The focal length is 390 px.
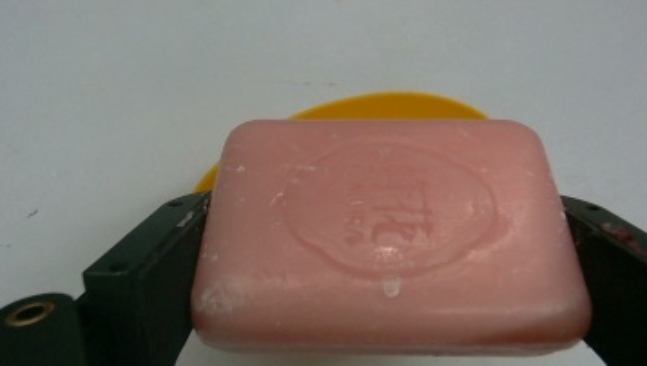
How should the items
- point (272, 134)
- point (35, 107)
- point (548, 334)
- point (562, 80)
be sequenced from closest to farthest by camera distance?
point (548, 334) < point (272, 134) < point (35, 107) < point (562, 80)

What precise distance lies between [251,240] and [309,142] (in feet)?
0.085

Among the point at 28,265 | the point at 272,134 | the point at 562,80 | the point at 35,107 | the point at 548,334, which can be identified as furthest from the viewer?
the point at 562,80

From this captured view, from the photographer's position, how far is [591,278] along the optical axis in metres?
0.074

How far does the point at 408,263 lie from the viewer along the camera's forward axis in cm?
7.3

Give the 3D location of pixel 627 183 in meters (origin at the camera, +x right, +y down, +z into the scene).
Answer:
(0.166, 0.000, 0.206)

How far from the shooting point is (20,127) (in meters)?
0.205

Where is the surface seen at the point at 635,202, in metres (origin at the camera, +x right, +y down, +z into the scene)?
(0.166, 0.010, 0.202)

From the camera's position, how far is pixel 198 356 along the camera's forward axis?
163 millimetres

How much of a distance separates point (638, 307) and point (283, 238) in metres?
0.064

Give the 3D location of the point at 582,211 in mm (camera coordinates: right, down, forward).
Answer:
(55, 6, 81)

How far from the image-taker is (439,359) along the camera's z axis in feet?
0.544

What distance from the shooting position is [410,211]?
78mm

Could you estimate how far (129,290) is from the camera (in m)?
0.062

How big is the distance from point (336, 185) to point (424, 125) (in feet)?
0.085

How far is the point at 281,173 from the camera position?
8.5 centimetres

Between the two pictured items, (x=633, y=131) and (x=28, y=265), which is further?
(x=633, y=131)

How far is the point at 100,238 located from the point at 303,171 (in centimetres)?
14.1

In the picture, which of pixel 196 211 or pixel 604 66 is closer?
pixel 196 211

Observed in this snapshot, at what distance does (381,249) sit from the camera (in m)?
0.074

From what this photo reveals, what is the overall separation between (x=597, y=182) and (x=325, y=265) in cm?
19.9

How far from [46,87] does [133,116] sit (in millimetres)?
52
